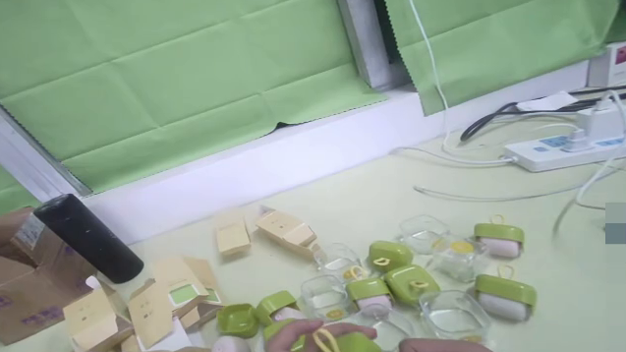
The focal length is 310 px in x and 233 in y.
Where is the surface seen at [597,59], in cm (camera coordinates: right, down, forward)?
(56.3, -32.3, 78.9)

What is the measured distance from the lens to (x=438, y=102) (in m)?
0.698

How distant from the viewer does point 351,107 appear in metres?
0.683

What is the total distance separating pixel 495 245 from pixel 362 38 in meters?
0.517

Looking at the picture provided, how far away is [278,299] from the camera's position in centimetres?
38.1

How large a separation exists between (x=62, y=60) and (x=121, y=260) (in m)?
0.477

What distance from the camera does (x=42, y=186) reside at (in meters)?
0.532

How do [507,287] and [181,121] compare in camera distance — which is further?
[181,121]

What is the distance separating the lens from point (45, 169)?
51.6 centimetres

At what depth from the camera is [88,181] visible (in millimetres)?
613

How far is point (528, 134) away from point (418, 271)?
456mm

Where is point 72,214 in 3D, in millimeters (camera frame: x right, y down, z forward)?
(-370, 82, 422)

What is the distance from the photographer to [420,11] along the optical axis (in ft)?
1.992

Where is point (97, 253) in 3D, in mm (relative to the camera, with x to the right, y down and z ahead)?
(-342, 169, 452)

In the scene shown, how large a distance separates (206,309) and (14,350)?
34.5 centimetres

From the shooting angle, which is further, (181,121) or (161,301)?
(181,121)

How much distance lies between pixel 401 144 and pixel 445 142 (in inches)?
3.21

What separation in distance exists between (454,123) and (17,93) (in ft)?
2.823

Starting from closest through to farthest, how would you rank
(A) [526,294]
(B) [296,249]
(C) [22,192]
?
(A) [526,294], (B) [296,249], (C) [22,192]

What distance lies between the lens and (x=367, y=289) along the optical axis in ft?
1.255

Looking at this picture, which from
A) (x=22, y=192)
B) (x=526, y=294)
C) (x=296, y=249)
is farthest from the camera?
(x=22, y=192)

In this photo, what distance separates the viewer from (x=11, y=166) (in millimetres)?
489
